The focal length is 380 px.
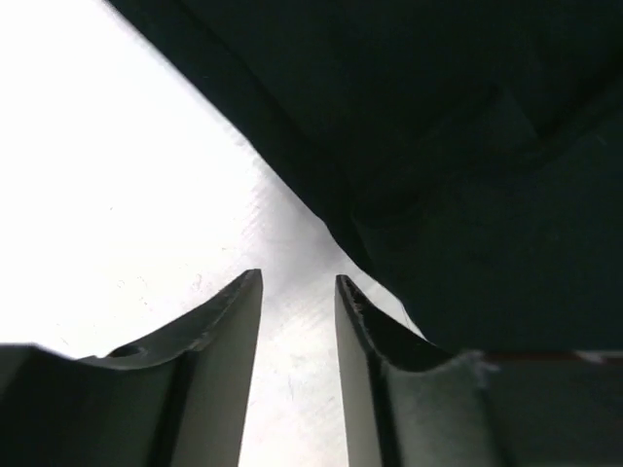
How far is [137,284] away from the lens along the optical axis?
206mm

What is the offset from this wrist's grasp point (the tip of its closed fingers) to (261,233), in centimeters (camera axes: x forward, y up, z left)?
(4.9, 2.0, 2.0)

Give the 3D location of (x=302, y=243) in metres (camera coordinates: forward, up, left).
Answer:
(0.200, -0.003, 0.004)

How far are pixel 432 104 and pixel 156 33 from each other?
0.424 feet

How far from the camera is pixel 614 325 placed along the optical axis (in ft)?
0.64

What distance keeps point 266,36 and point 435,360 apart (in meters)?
0.15

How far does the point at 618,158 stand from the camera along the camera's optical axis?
6.99 inches

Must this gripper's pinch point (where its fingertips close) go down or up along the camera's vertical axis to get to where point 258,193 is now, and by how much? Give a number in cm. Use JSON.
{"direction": "up", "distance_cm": 4.0}

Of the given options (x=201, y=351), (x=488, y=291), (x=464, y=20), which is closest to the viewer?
(x=201, y=351)

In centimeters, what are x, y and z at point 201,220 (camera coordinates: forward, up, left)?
(19.7, 0.9, 5.5)

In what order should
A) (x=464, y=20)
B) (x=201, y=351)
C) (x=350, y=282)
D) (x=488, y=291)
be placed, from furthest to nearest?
(x=488, y=291) > (x=464, y=20) > (x=350, y=282) > (x=201, y=351)

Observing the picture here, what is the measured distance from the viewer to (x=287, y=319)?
0.21 m

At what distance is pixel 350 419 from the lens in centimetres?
9.3

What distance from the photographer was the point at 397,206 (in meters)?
0.18

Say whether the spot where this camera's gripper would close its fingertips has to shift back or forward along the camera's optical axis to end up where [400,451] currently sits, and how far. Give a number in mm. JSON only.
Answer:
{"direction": "back", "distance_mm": 95}

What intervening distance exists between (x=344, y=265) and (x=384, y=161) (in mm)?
58

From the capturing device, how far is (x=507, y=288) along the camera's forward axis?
0.615ft

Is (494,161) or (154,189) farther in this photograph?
(154,189)

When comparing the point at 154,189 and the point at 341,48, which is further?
the point at 154,189

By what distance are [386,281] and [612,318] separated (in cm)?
11.8

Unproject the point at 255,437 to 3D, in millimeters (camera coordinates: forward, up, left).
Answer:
(229, -120, 32)

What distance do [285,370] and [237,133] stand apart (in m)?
0.13

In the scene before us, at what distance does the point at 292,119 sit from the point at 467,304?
0.12 metres

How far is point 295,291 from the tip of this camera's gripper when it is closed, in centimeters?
5.8

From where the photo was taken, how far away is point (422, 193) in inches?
7.02

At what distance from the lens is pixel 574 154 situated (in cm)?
17.5

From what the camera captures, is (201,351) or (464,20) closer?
(201,351)
